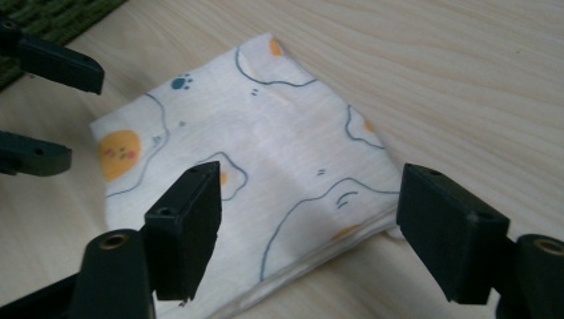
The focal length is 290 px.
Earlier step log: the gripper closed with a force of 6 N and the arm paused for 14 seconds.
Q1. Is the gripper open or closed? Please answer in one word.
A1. Open

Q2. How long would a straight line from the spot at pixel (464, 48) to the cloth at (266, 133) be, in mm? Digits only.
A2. 136

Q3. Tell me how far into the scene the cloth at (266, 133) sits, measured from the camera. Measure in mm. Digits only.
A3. 170

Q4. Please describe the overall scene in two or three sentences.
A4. A folded white cloth with blue wavy lines and orange and yellow patches lies on a pale surface with a wood-grain pattern. Black gripper parts extend into view from the left and from the bottom of the image. A dark green textured item is partly visible in the upper left corner.

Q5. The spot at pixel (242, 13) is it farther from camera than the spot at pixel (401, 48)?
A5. Yes

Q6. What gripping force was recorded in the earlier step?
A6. 6 N

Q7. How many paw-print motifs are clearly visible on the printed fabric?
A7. One paw print

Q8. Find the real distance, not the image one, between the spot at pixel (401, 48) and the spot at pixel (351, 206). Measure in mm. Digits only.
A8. 115

